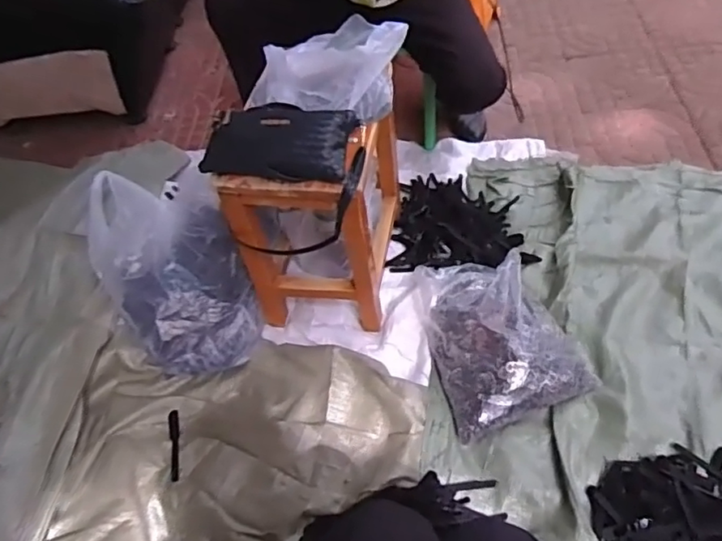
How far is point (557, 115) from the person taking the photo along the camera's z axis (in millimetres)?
1373

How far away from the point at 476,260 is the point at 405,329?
0.619ft

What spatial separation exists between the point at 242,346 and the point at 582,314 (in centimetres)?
61.4

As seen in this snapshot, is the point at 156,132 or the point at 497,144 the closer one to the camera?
the point at 497,144

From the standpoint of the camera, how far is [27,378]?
1002mm

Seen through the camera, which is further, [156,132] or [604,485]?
[156,132]

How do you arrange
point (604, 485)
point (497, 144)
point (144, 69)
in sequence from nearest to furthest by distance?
point (604, 485)
point (497, 144)
point (144, 69)

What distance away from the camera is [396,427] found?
932mm

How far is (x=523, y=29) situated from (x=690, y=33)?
17.03 inches

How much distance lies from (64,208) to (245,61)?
0.447m

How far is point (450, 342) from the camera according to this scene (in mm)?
999

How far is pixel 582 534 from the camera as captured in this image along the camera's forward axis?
0.789m

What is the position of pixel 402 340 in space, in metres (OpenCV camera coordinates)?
(0.075, 0.125, 1.039)

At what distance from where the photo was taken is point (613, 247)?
111.8cm

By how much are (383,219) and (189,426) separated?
50.5 centimetres

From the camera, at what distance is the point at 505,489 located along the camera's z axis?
859 mm

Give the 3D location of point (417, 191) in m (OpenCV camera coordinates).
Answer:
(0.121, -0.167, 1.233)

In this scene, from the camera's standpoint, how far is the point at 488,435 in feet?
2.990

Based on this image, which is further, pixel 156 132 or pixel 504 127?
pixel 156 132

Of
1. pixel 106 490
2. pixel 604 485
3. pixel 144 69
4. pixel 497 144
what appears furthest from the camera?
pixel 144 69

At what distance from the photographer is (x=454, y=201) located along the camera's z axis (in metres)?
1.205

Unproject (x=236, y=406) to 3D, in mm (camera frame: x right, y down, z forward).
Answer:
(-209, 229, 1002)

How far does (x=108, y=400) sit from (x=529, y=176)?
925 mm
